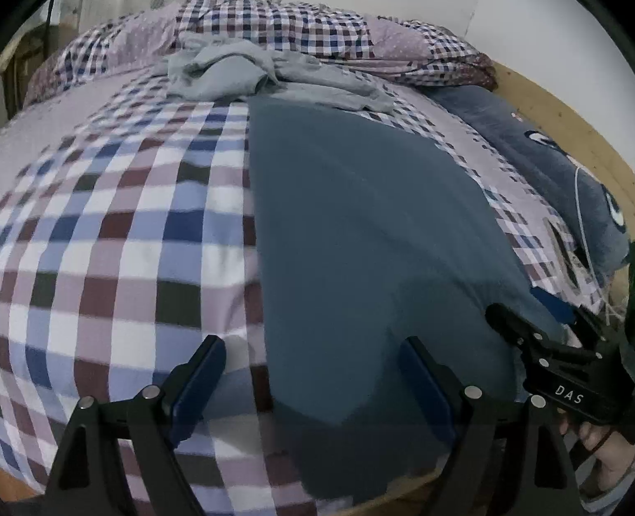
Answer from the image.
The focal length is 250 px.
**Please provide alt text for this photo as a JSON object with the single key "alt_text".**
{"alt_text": "Black grippers over a bed with checked bedding, a flat dark teal cloth and a crumpled light grey cloth."}

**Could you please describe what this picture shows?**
The picture shows a bed with checked bedding on which a dark teal cloth lies flat and a light grey cloth lies crumpled, with black gripper jaws visible in the foreground.

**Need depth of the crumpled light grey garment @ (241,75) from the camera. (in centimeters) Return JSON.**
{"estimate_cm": 27.0}

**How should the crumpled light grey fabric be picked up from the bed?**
Pinch a raised fold of the fabric gently and lift it slowly, without gripping the bedding beneath it.

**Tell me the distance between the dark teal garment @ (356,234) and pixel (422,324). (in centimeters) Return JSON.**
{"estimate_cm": 6.7}

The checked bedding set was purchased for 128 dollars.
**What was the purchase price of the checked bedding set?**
128 dollars

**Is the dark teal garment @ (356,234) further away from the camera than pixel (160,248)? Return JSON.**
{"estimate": true}

